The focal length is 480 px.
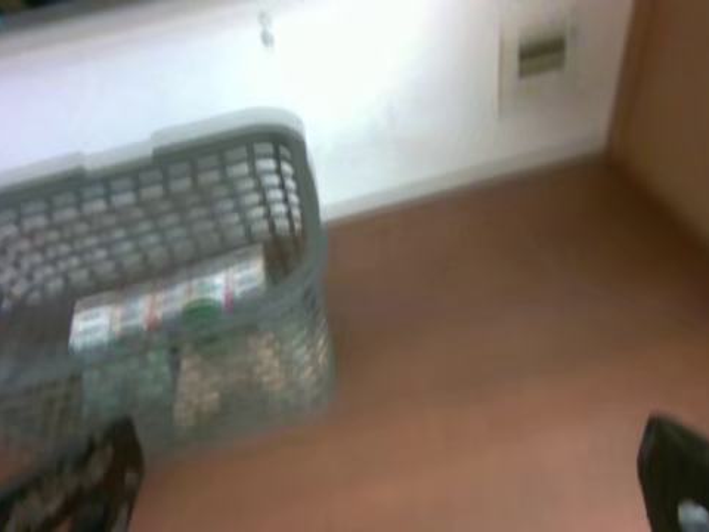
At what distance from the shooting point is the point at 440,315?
696mm

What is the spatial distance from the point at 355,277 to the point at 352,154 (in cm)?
20.6

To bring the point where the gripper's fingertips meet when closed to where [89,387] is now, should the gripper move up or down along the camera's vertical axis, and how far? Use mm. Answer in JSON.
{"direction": "down", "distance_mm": 73}

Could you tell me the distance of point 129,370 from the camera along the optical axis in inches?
16.97

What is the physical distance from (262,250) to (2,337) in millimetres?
316

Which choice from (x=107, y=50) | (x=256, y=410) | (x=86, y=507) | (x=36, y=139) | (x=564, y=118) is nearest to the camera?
(x=86, y=507)

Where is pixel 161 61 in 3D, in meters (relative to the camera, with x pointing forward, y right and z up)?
(0.649, -0.252, 0.270)

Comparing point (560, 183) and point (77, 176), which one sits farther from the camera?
point (560, 183)

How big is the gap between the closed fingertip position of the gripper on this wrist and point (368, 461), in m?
0.52

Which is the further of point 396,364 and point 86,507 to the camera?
point 396,364

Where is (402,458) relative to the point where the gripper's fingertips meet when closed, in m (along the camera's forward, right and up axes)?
(0.471, 0.050, -0.194)

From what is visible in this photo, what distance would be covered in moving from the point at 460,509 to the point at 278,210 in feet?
1.42

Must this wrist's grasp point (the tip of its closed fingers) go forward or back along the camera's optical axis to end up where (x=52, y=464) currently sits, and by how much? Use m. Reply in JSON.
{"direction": "back", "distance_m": 0.018}

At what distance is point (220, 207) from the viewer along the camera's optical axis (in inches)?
25.74

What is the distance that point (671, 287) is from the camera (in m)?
0.65

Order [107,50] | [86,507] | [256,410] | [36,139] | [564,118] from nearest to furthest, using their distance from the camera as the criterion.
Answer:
[86,507]
[256,410]
[107,50]
[36,139]
[564,118]

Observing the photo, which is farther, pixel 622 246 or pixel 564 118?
pixel 564 118

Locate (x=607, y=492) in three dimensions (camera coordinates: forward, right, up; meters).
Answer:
(0.494, 0.274, -0.245)

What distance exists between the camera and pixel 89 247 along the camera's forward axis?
65.3 centimetres

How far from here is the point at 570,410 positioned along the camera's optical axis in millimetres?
562

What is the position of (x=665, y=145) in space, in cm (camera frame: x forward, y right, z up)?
(74.8, 51.5, 20.0)

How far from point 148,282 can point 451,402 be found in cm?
45.0

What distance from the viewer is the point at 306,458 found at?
0.59m

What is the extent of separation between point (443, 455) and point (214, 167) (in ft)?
1.47

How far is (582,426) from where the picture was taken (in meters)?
0.55

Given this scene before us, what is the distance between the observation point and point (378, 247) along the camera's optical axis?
814 mm

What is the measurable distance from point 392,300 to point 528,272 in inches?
8.42
